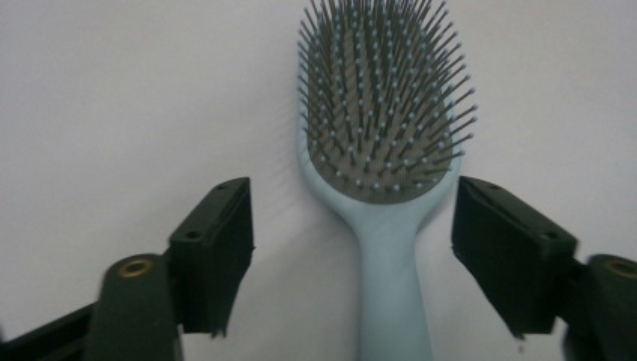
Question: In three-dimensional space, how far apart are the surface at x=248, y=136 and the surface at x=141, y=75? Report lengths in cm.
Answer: 7.4

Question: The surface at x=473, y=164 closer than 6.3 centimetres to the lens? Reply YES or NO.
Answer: NO

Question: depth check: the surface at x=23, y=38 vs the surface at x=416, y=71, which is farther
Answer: surface at x=23, y=38

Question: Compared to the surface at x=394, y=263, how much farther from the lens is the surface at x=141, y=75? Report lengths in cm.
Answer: 7.3

